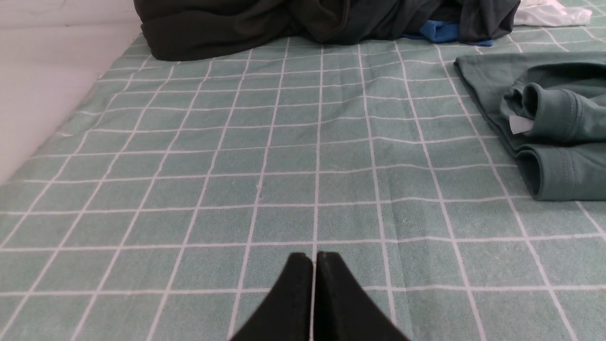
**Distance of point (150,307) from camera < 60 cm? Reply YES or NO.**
YES

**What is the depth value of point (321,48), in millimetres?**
Around 569 mm.

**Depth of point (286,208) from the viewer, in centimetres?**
Looks like 33.2 cm.

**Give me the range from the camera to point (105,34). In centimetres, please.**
Roughly 71.5 cm.

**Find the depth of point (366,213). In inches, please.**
Roughly 12.6 in.

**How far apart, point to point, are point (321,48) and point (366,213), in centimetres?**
I'd say 31.9 cm.

